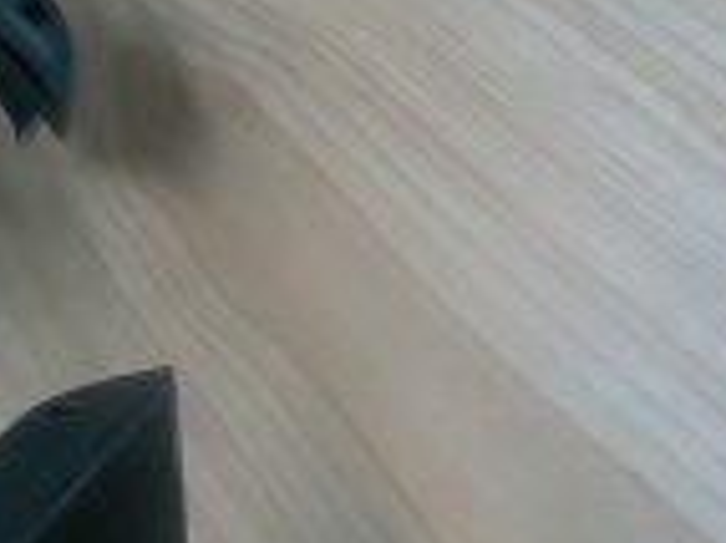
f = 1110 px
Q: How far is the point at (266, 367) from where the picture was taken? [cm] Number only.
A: 14.6
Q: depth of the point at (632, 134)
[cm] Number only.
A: 15.5
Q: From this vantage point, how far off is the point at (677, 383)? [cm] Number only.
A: 12.8
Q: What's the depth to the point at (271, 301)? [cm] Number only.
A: 15.3
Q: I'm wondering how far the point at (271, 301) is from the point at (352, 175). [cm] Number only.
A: 2.4
